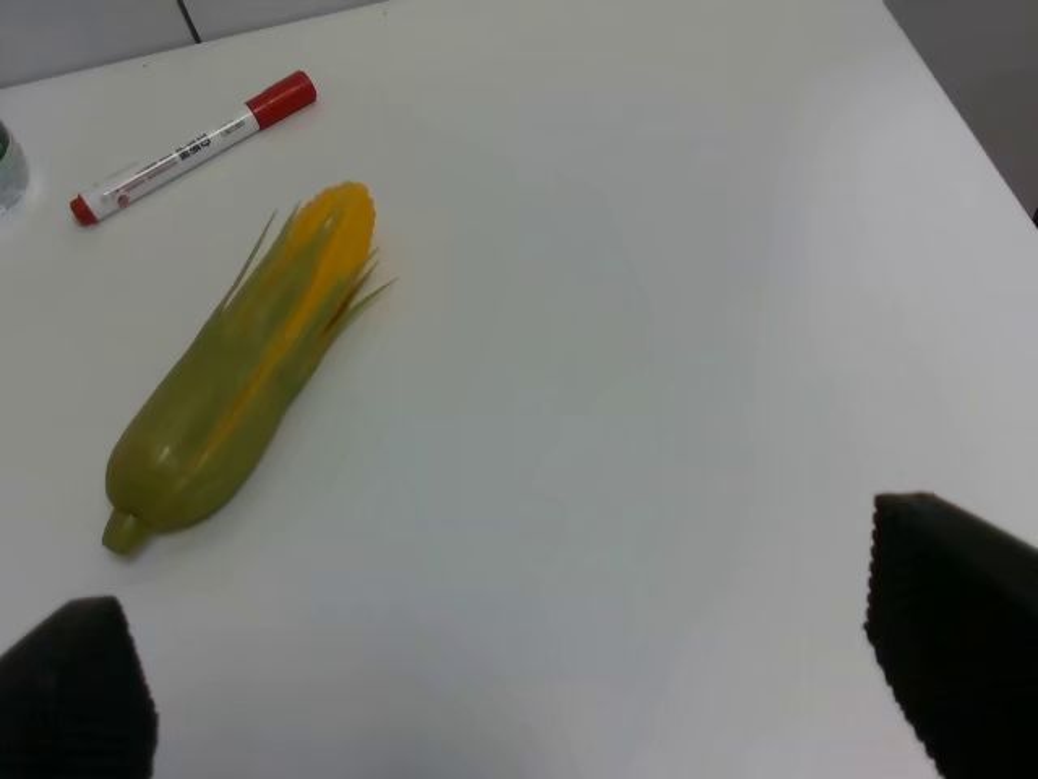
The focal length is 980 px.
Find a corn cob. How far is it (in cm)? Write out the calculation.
Pixel: (244, 382)
Endpoints: (115, 551), (370, 197)
Span in pixels = √((370 - 115)² + (551 - 197)²) = 436 px
Actual span ≈ 20.3 cm
Distance from the camera = focal length × actual span / span in pixels = 980 × 20.3 / 436 = 45.6 cm
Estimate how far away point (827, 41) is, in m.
0.618
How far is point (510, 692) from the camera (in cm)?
37.6
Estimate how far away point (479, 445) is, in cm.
44.7
